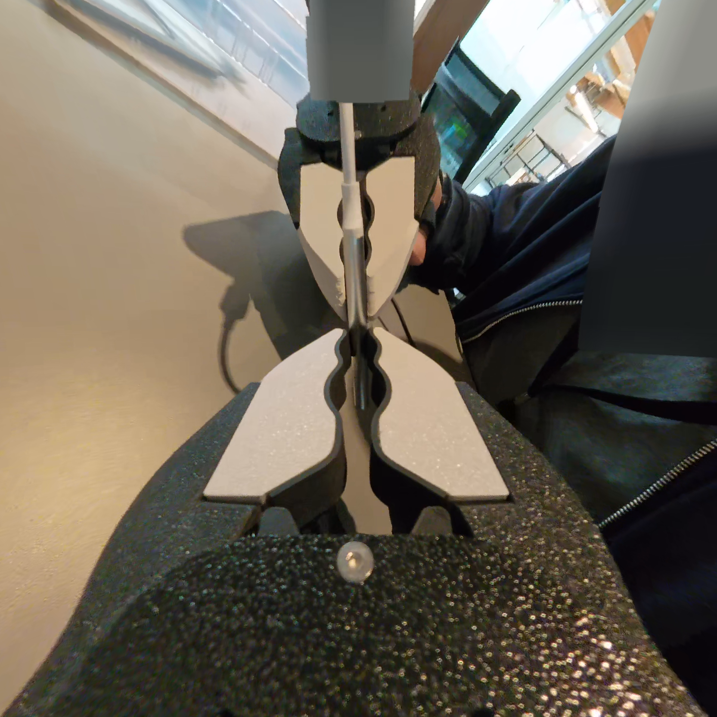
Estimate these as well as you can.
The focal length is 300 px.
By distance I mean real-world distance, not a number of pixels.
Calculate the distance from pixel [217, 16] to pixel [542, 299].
35.6 cm.
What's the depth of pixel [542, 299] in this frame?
28.6 cm.
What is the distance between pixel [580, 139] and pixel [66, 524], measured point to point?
564.0 cm.
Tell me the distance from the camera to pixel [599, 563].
5.2 cm.
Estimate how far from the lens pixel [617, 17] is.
201.9 cm.
